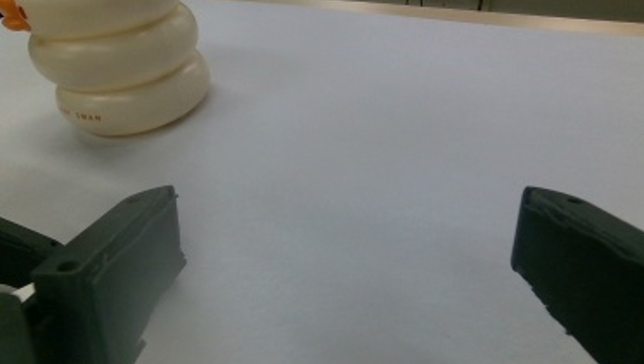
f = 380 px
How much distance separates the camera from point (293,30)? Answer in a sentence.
In this image, the depth of point (293,30) is roughly 0.369 m.
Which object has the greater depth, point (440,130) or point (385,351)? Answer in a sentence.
When point (440,130) and point (385,351) are compared by camera distance, the farther is point (440,130).
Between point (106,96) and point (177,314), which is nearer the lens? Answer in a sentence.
Between point (177,314) and point (106,96), the lens is nearest to point (177,314).
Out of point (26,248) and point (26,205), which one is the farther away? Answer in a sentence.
Between point (26,248) and point (26,205), the one lying at greater depth is point (26,205).
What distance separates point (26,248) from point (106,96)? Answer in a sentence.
The 3D distance between point (26,248) and point (106,96) comes to 0.120 m.
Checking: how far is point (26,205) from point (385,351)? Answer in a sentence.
The straight-line distance between point (26,205) and point (385,351) is 0.199 m.
